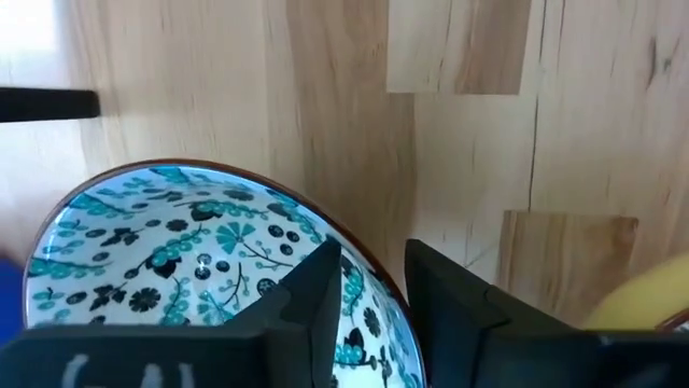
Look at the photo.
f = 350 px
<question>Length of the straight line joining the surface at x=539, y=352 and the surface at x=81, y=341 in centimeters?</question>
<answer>I'd say 5.4 centimetres.</answer>
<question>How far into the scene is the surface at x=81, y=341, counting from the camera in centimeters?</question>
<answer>It's roughly 3.4 centimetres from the lens.</answer>
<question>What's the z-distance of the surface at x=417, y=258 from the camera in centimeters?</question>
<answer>I'd say 9.1 centimetres.</answer>
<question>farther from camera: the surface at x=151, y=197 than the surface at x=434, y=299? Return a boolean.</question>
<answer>true</answer>
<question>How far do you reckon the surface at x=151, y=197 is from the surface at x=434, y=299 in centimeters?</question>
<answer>The distance is about 9.1 centimetres.</answer>
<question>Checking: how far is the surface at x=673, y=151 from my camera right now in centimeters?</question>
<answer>Looks like 11.6 centimetres.</answer>
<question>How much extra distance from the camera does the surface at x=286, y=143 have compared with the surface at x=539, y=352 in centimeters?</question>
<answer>The surface at x=286, y=143 is 9.6 centimetres farther back.</answer>
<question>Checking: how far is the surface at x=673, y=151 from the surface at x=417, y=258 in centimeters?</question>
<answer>Approximately 10.0 centimetres.</answer>
